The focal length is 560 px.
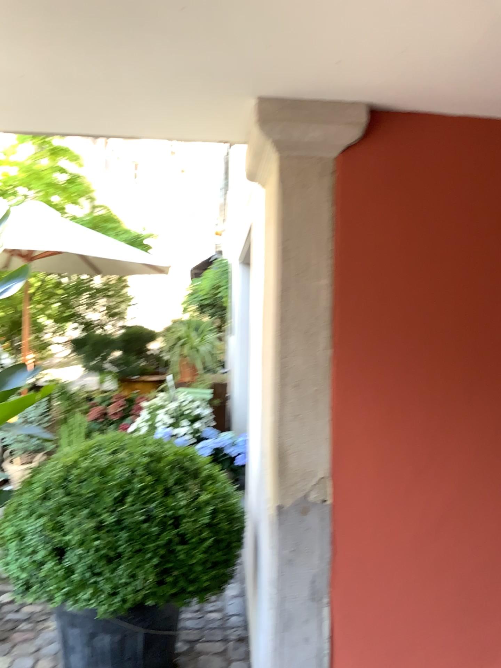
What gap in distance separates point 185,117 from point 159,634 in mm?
1895

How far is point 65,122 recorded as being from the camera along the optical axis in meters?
1.87

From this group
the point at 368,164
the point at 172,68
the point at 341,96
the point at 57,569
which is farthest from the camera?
the point at 57,569

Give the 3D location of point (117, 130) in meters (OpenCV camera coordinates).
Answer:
(-0.46, -0.69, 1.91)

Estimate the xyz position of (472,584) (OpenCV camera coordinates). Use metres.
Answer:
(0.72, 0.82, 1.81)

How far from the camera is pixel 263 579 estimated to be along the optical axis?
1.81 meters

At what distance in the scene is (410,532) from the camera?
1798 millimetres

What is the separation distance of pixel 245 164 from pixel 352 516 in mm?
1319

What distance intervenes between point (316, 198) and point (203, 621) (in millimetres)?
2029

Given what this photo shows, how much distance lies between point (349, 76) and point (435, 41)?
256 mm

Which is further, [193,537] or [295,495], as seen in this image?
[193,537]

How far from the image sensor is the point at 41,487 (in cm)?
206

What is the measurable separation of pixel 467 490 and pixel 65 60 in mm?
1743

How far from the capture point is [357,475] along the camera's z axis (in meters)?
1.79

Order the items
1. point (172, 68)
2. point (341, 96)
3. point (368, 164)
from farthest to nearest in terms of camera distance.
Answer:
point (368, 164) → point (341, 96) → point (172, 68)

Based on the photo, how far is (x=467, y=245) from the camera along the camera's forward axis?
5.92 feet

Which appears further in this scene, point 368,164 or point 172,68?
point 368,164

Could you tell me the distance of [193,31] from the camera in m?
1.30

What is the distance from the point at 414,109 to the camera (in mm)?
1757

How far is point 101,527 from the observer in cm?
190

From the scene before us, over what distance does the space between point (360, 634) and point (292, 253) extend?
1236 mm

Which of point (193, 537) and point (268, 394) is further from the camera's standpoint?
point (193, 537)

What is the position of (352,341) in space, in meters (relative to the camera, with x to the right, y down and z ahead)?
(0.32, 0.03, 1.78)
